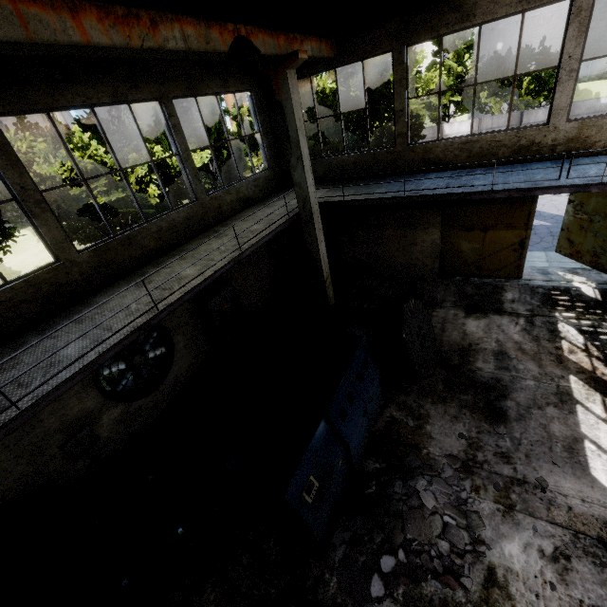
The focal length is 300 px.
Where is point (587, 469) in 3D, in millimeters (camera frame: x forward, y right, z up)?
(5688, 5323, -3101)

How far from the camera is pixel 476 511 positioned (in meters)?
5.47

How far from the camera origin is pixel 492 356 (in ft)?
27.4

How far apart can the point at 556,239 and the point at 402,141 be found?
9241 mm

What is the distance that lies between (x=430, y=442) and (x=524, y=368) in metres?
3.41

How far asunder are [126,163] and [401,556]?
56.3ft

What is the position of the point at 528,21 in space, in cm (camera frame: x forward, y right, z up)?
(4041, 2999, 3757)

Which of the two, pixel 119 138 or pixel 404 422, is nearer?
pixel 404 422

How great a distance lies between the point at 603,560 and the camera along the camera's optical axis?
464 centimetres

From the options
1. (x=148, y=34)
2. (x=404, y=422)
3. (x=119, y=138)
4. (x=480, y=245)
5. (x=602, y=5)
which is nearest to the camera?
(x=148, y=34)

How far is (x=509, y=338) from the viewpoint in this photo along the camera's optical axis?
8.78 m

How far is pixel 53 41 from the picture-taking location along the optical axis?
350cm

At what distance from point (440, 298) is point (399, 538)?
7.98 meters

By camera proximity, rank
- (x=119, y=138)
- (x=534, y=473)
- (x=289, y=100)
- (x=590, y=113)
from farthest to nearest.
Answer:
(x=590, y=113)
(x=119, y=138)
(x=289, y=100)
(x=534, y=473)

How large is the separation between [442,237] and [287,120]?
23.1 ft

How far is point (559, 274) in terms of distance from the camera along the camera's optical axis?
11.1 metres

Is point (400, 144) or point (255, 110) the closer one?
point (400, 144)

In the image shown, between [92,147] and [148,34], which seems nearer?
[148,34]

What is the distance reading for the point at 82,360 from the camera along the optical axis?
4691mm

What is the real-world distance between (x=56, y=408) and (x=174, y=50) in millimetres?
7241

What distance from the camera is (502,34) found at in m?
42.5

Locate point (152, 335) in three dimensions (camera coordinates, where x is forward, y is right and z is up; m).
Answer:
(8.31, -4.14, -0.87)

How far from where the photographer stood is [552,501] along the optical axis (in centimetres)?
538
